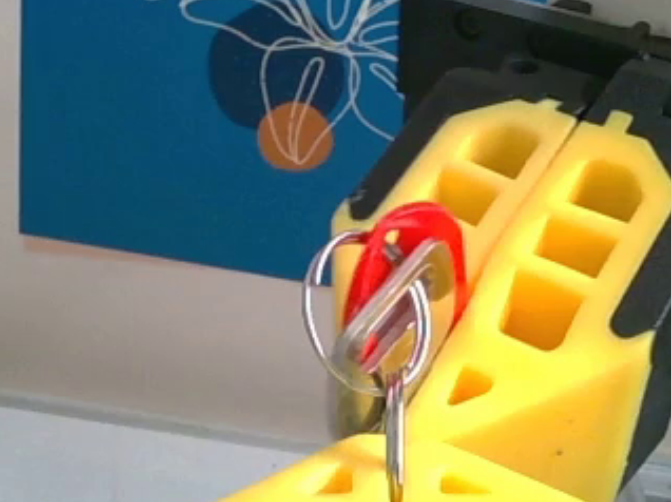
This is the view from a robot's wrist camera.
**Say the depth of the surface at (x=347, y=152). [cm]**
68.6

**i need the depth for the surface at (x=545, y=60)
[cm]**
15.2

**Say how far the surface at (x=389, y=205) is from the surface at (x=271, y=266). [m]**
0.616

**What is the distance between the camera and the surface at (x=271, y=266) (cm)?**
74.1

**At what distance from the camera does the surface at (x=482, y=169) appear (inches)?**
5.1

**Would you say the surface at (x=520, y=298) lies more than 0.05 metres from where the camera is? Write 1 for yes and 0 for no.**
1

